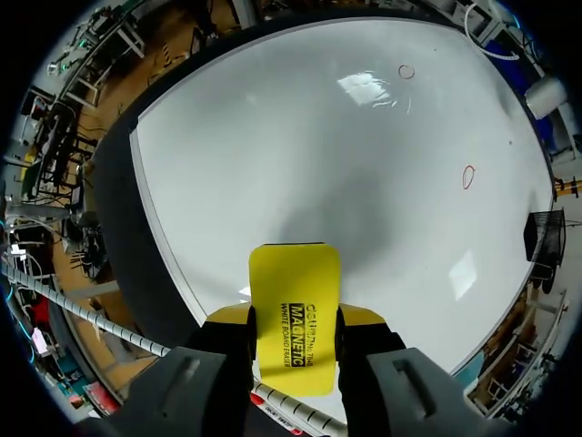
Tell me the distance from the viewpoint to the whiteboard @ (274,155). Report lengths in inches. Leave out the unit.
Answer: 6.7
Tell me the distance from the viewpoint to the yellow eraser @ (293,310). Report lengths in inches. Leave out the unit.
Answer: 3.6
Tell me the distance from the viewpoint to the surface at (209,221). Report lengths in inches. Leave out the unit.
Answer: 6.7
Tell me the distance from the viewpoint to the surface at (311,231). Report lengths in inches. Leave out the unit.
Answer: 6.5
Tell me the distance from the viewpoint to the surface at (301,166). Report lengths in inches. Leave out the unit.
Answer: 6.6
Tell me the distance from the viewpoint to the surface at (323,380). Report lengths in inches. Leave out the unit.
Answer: 3.4
